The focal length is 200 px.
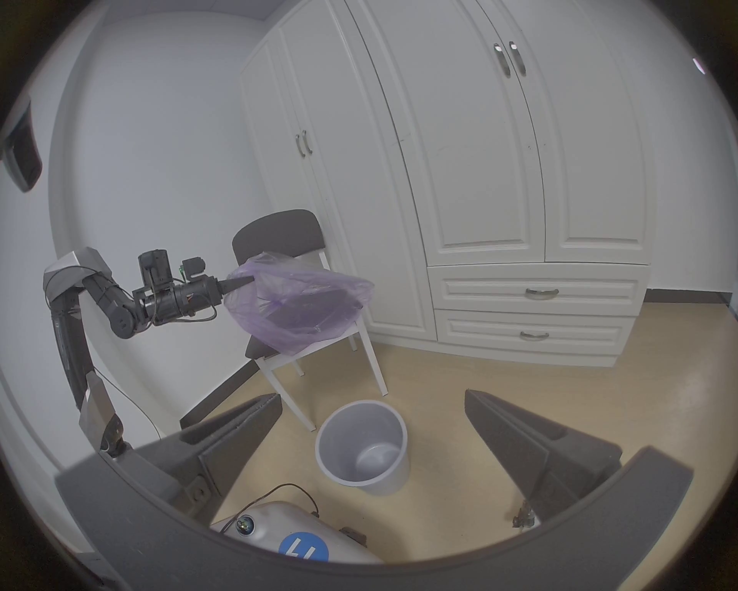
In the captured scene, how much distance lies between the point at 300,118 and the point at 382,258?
709 millimetres

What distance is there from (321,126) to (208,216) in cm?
73.9

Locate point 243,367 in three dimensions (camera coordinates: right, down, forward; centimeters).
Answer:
(-77.4, 44.0, 107.3)

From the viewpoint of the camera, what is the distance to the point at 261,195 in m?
1.053

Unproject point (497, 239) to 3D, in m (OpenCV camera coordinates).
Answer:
(0.397, -0.176, 0.539)

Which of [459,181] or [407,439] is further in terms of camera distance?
[459,181]

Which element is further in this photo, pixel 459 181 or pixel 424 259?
pixel 424 259

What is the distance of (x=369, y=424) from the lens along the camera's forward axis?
21.01 inches

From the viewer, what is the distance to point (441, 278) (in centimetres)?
70.5

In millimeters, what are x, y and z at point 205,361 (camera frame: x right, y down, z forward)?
(-909, 359, 889)

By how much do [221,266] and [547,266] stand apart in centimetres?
143.6

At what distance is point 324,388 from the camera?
90.2 cm

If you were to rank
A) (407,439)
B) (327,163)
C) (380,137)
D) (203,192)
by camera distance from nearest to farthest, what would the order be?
(407,439)
(380,137)
(327,163)
(203,192)

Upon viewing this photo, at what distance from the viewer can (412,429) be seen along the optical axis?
0.613 m

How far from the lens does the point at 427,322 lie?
2.776 feet

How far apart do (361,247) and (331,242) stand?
0.166 meters

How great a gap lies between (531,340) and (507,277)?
0.934 feet

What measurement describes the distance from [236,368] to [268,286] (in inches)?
39.24

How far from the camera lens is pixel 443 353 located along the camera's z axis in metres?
0.895

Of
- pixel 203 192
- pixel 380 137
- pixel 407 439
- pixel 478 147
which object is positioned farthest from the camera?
pixel 203 192

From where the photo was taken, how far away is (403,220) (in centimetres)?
67.4

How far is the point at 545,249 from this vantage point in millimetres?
471

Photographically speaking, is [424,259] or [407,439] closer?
[407,439]
